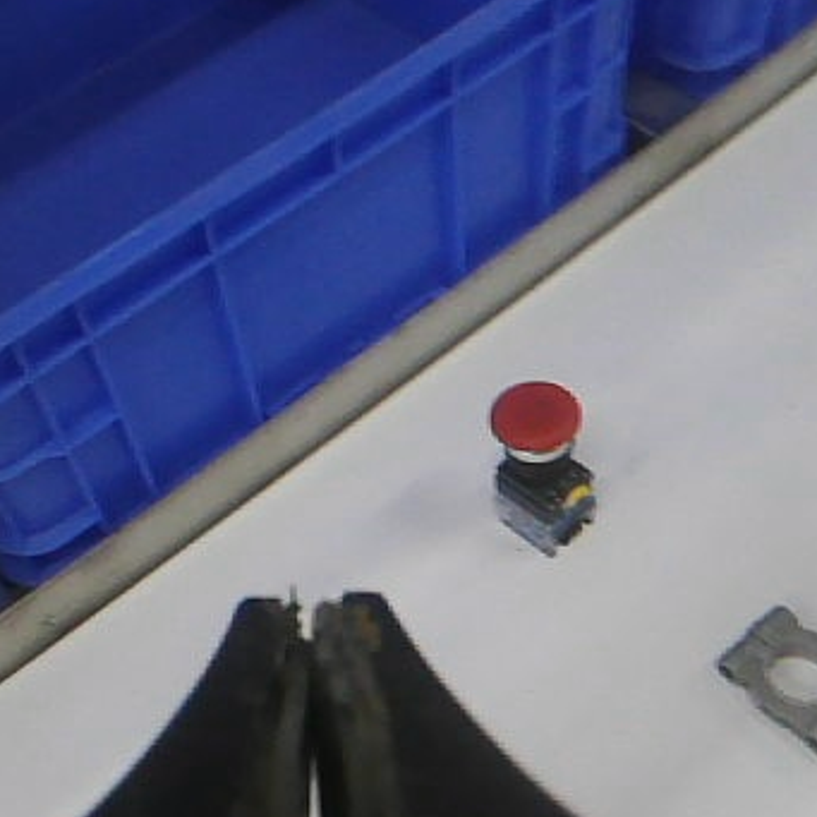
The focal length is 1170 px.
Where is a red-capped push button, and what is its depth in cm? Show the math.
Position in the image: (535, 418)
Opposite edges: (492, 420), (581, 420)
Apparent size = 581 − 492 = 89 px
True size ≈ 3.6 cm
Depth = focal length × true size / apparent size = 1170 × 3.6 / 89 = 47.3 cm
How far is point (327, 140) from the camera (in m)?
0.48
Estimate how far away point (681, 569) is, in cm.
51.4
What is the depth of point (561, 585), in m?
0.52
